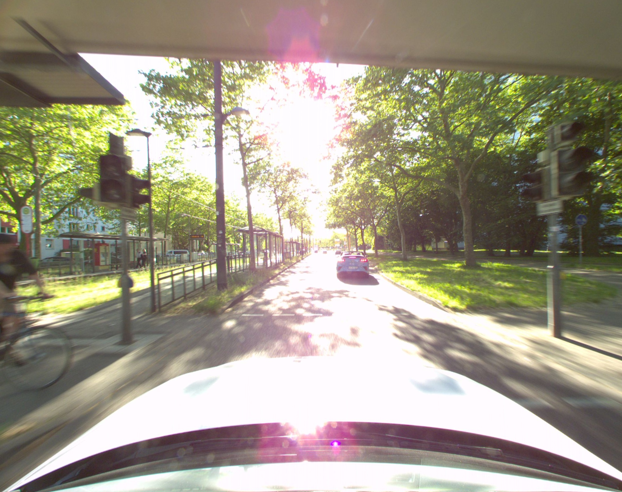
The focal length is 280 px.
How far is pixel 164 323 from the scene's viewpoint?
5.98 m

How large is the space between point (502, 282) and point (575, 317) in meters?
4.43

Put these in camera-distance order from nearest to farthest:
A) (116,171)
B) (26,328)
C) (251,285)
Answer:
1. (26,328)
2. (116,171)
3. (251,285)

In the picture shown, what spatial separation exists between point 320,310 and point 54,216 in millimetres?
30759

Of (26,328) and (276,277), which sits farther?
(276,277)

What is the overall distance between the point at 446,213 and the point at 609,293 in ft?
96.4

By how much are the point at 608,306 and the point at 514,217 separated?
2022 cm

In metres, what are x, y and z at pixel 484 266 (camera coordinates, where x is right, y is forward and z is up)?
(9.99, 16.34, -1.20)

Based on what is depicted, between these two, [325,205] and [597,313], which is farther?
[325,205]

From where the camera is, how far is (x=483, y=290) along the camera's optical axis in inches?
337

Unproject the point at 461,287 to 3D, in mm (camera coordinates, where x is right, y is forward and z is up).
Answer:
(4917, 9302, -1359)

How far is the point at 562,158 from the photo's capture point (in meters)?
4.47

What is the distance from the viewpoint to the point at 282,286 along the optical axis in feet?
39.3

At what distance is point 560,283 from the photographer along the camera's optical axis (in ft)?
31.4

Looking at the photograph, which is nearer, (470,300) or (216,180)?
(470,300)

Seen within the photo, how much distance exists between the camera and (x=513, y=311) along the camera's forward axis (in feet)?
21.4

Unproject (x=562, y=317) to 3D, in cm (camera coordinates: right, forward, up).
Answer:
(520, 585, -147)

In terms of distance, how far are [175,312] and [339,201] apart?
32836mm

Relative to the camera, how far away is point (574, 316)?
5.93 meters

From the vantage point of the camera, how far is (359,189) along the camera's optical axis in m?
30.3

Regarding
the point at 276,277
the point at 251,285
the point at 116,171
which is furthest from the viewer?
the point at 276,277

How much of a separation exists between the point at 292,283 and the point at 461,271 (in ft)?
28.1

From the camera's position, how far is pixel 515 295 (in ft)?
24.2
